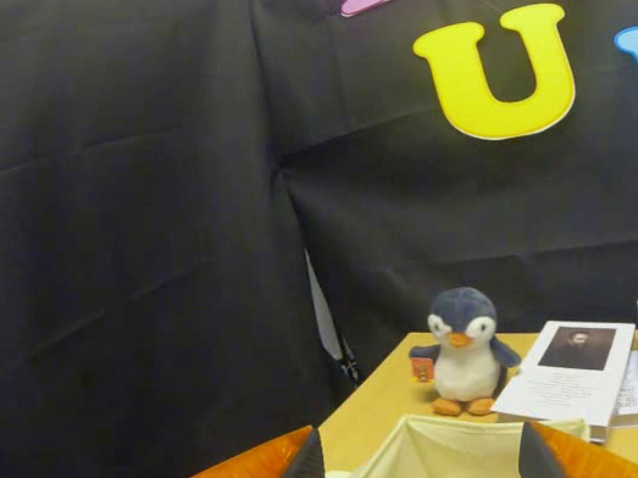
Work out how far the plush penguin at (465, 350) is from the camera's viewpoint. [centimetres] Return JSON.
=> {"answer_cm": 52.8}
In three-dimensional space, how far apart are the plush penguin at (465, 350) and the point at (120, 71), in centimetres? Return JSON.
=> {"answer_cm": 95.1}
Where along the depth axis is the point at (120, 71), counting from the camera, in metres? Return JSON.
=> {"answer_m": 0.753}
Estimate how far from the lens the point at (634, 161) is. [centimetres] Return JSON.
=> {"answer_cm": 57.5}
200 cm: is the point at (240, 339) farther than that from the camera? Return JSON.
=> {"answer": false}
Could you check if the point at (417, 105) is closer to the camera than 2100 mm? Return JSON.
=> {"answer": true}
